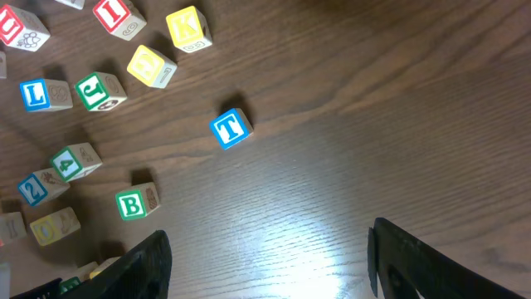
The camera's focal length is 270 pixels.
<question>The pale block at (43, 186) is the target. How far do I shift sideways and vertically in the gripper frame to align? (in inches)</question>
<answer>left by 9.6 in; down by 3.5 in</answer>
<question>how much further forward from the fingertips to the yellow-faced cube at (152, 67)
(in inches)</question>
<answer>7.7 in</answer>
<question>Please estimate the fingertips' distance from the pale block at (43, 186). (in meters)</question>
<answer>0.313 m</answer>
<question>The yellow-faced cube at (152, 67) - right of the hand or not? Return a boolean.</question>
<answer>false</answer>
